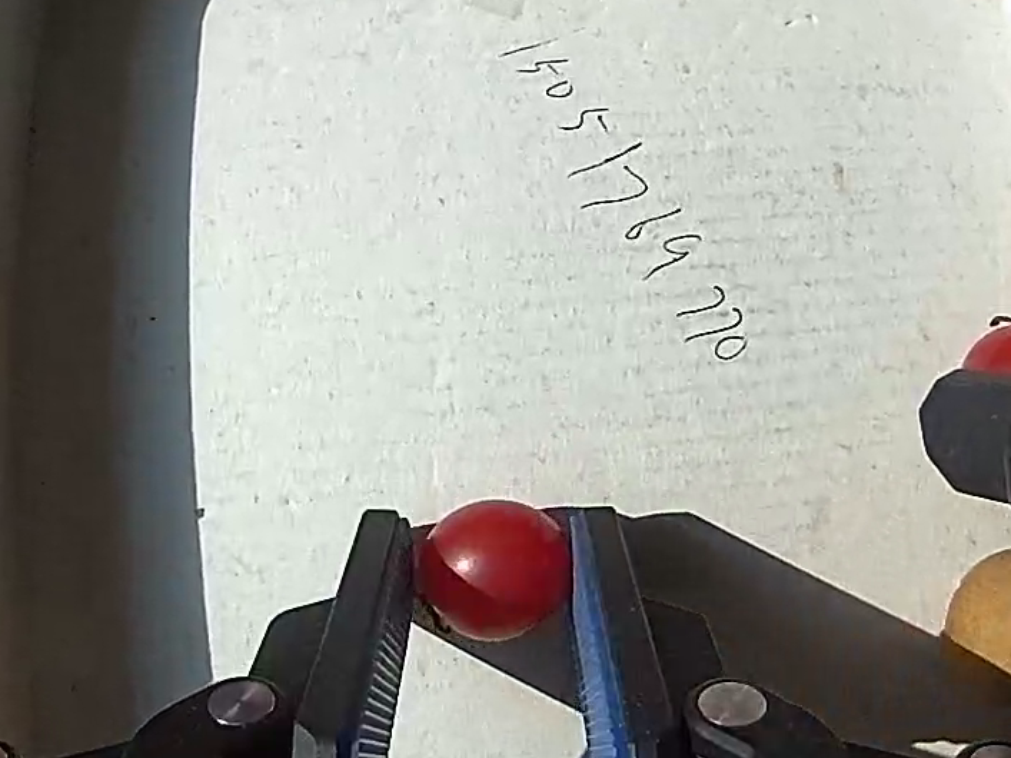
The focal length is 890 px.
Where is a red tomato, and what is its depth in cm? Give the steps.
Pixel: (494, 561)
Edge pixels: (493, 499), (493, 640)
Span in the image = 640 - 499 = 141 px
Actual span ≈ 1.9 cm
Depth = focal length * actual span / span in the image = 890 * 1.9 / 141 = 12.0 cm
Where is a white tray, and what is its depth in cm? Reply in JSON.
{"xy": [248, 258], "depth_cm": 14.0}
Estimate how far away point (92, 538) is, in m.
0.130
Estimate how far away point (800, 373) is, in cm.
13.5
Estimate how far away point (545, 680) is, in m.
0.125
